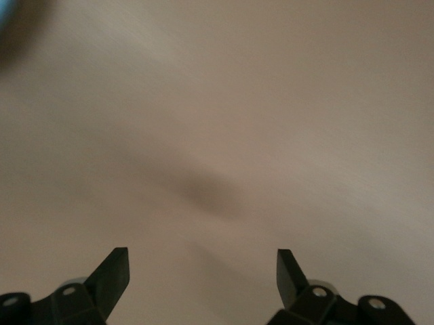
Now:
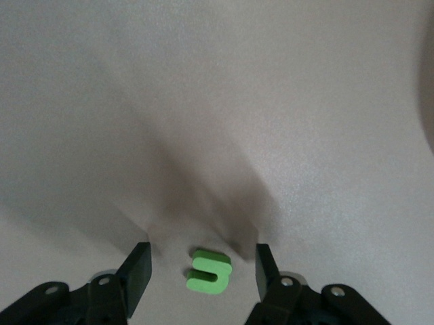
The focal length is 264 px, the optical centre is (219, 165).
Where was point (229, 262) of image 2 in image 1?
out of view
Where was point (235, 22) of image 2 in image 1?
[333, 213]
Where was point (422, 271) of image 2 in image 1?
out of view
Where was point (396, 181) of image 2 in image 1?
out of view
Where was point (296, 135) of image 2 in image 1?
[390, 257]
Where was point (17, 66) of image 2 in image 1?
[222, 278]
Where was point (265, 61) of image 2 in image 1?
[357, 226]
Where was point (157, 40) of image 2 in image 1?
[293, 238]
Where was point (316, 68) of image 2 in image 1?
[388, 218]
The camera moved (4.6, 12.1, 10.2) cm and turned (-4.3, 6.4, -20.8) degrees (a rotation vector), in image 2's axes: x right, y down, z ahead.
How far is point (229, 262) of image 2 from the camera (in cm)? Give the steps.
Same point in image 1: out of view, so can't triangulate
Depth ≈ 15.4 cm
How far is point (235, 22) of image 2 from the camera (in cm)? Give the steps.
Same point in image 1: (333, 213)
Lens distortion: small
Corrected for the turn = (333, 213) rotated by (4.3, -6.4, 20.8) degrees = (279, 222)
Disparity in y = 222 − 22 = 200 px
Pixels from centre = 222 − 165 = 57 px
Depth = (focal length × move down − pixels from centre × move ahead) / disparity = (264 × 12.1 − 57 × 10.2) / 200 = (3194.4 − 581.4) / 200 = 2613 / 200 = 13.1 cm
